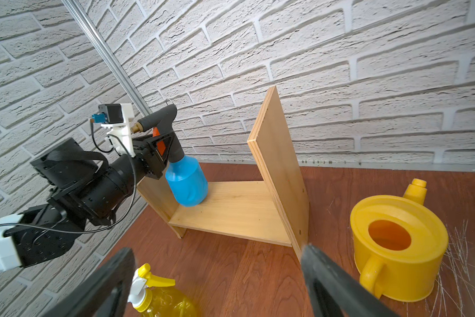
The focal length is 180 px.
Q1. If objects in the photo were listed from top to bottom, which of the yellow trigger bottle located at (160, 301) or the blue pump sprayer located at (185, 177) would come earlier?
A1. The blue pump sprayer

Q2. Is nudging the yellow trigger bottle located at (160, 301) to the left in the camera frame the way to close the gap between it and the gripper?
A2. No

